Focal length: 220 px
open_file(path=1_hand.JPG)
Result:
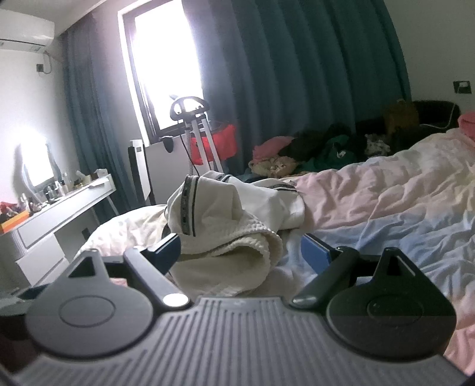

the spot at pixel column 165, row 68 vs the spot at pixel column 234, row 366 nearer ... the spot at pixel column 234, row 366
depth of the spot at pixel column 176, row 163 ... 1.85 m
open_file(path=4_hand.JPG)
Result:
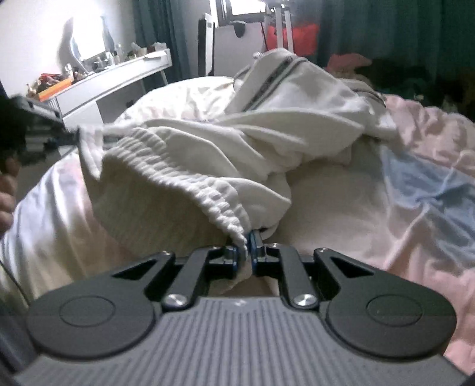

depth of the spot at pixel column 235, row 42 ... 1.51 m
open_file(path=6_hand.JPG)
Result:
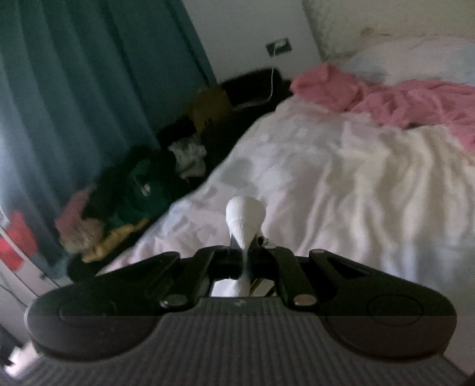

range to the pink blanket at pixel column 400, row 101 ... 0.44 m
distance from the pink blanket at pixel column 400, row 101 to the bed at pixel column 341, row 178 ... 0.35 m
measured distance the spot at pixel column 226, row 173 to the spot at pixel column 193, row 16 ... 1.66 m
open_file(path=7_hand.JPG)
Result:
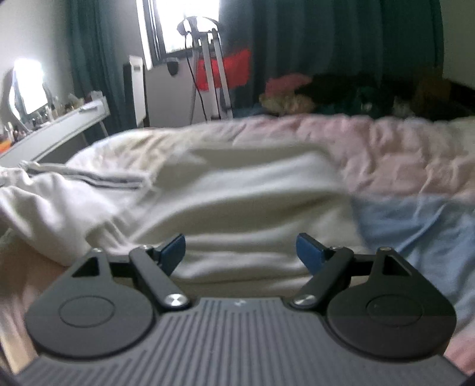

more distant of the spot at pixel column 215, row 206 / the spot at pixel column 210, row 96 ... the spot at pixel column 210, row 96
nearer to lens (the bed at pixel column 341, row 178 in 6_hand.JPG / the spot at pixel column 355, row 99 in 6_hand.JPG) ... the bed at pixel column 341, row 178 in 6_hand.JPG
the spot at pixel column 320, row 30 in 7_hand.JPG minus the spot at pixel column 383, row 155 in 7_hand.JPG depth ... 0.80 m
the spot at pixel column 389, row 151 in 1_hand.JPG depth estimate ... 1.17 m
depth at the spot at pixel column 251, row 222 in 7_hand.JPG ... 0.21 m
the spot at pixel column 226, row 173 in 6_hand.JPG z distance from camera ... 0.44 m
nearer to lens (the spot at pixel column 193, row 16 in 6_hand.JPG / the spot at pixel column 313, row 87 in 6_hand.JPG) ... the spot at pixel column 313, row 87 in 6_hand.JPG
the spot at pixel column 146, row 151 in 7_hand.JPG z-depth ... 0.52 m
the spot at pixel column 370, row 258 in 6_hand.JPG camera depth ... 0.21 m
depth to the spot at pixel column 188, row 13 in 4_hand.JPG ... 1.47 m
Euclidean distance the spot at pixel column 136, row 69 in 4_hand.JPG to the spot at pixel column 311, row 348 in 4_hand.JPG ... 1.78 m
